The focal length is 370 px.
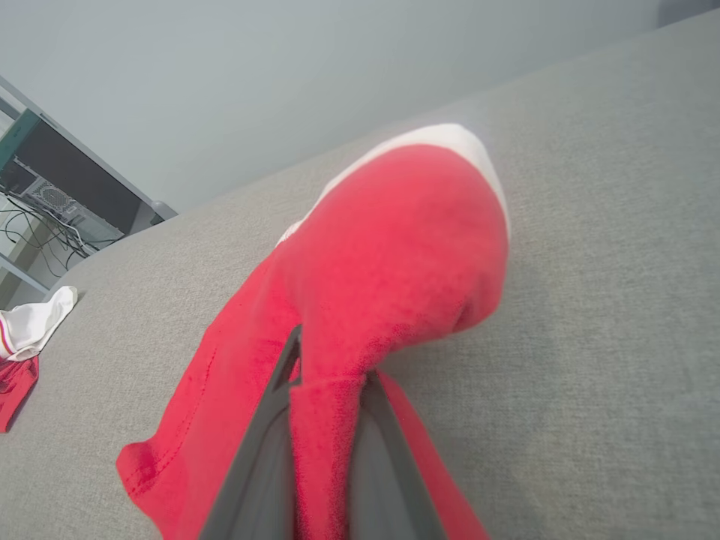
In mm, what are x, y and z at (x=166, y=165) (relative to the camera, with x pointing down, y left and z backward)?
(-218, 401, -747)

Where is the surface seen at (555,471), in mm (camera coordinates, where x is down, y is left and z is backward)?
(70, -68, -129)

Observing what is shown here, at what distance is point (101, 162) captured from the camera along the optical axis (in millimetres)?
755

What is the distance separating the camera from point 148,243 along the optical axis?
1.415 ft

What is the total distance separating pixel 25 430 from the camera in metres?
0.31

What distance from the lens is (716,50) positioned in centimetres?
21.6

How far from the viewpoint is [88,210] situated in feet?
4.31

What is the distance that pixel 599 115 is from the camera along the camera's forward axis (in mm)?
222

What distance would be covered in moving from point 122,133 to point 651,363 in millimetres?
843

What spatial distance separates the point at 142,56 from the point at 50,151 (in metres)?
1.05

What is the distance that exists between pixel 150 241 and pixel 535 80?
0.42m

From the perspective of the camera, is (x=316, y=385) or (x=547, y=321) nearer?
(x=316, y=385)

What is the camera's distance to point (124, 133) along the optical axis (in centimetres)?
68.8

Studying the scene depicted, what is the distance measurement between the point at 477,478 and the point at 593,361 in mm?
62

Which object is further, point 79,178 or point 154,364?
point 79,178

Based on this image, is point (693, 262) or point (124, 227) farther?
point (124, 227)

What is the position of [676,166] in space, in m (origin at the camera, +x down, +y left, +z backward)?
(-0.046, -0.141, -0.181)

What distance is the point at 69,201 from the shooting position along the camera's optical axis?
126.6 cm

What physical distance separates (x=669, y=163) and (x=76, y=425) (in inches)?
16.64

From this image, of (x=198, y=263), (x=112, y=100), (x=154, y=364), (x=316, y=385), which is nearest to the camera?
(x=316, y=385)

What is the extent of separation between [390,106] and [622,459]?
579 mm

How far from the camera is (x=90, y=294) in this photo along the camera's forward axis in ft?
1.36

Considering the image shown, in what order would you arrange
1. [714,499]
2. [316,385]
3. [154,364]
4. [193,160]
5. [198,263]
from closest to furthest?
[316,385] < [714,499] < [154,364] < [198,263] < [193,160]
